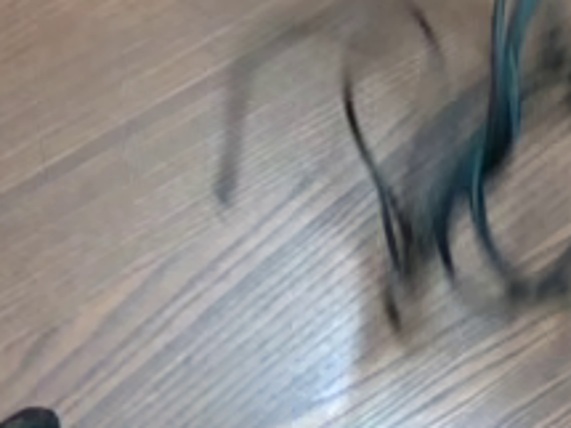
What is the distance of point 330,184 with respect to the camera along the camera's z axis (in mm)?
557

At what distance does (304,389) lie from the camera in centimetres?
51.8

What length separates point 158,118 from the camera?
57.4cm

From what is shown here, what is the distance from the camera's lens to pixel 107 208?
555 millimetres

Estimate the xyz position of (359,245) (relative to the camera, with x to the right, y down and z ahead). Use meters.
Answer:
(0.048, 0.020, 0.544)

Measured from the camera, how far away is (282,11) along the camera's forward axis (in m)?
0.598

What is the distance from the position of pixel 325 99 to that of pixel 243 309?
0.491 ft

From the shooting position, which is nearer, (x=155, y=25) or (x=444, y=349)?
(x=444, y=349)

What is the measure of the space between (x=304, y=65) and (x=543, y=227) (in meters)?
0.193

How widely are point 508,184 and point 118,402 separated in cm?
27.5

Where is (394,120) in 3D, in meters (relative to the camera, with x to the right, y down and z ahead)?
(0.073, -0.062, 0.571)

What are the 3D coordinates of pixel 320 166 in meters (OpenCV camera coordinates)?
(0.024, -0.031, 0.561)

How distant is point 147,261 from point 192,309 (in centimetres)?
4.1

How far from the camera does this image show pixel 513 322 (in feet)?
1.728

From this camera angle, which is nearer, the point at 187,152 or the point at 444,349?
the point at 444,349

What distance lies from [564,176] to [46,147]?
0.336m

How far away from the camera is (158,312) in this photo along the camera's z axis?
0.535 m

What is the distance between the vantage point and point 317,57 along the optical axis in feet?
1.922

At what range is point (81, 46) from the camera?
1.941 feet

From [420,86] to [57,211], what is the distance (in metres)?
0.248

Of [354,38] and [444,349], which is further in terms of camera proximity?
[354,38]
